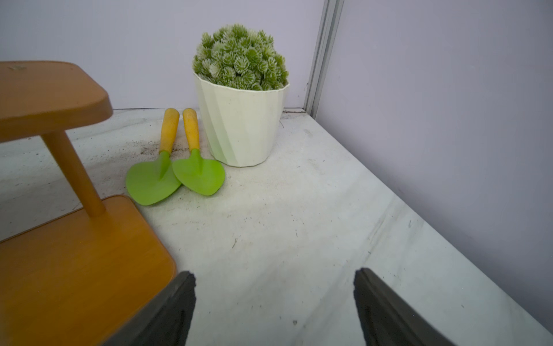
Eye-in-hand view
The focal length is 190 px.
the potted plant at (239, 119) or pixel (421, 107) in front ... The potted plant at (239, 119)
the orange shelf at (75, 269) range from camera ... 0.164 m
measured depth of pixel (64, 16) ... 0.316 m
